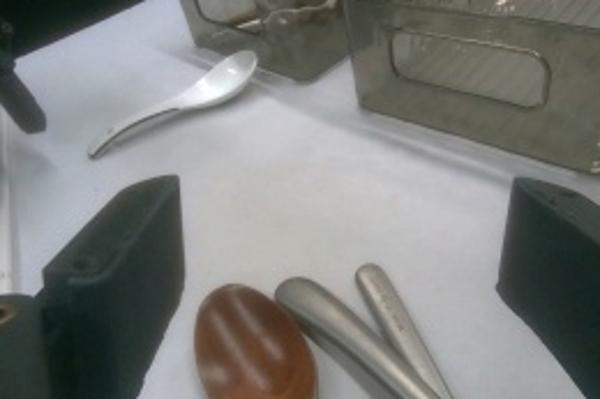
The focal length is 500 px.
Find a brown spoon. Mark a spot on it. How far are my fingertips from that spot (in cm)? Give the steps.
Where the fingertips would meet: at (336, 202), depth ≈ 11.2 cm
Brown spoon: at (257, 365), depth ≈ 18.0 cm
Ahead = object depth - fingertip depth = 18.0 - 11.2 = 6.8 cm
Right of the fingertips ≈ -2.3 cm
Down from the fingertips ≈ 6.3 cm
Straight-line distance = √(ahead² + right² + down²) = √(6.8² + (-2.3)² + 6.3²) = 9.6 cm
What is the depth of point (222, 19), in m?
0.390
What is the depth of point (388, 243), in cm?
23.7
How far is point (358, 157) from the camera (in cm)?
28.9
